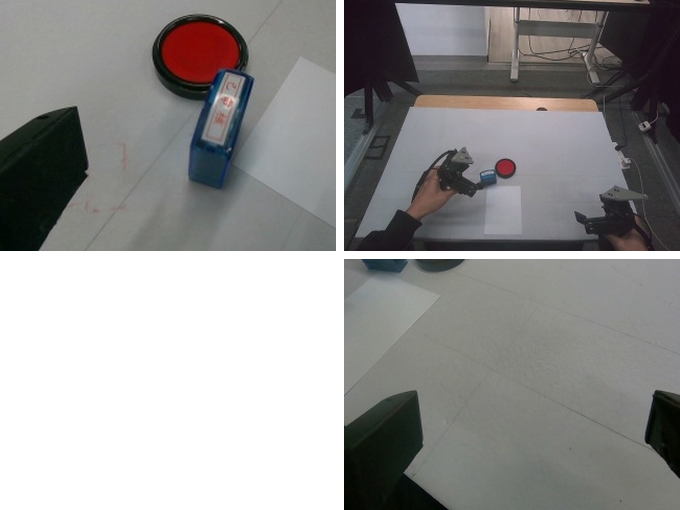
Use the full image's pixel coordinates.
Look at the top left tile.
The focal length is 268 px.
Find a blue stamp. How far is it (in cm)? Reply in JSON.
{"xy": [219, 127], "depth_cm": 11.9}
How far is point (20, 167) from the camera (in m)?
0.061
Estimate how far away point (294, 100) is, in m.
0.192
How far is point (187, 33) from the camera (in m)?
0.197
